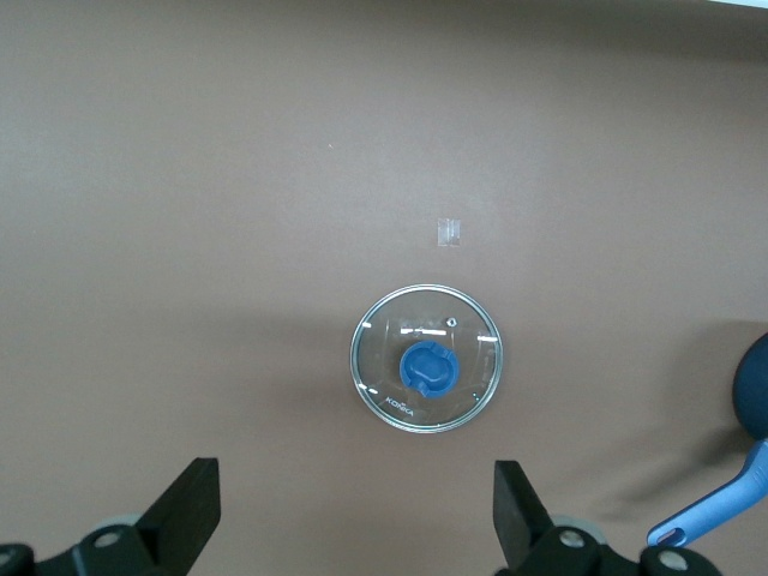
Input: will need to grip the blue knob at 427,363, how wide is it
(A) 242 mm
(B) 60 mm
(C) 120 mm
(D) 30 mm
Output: B
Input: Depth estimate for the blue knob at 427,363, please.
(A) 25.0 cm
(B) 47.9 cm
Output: B
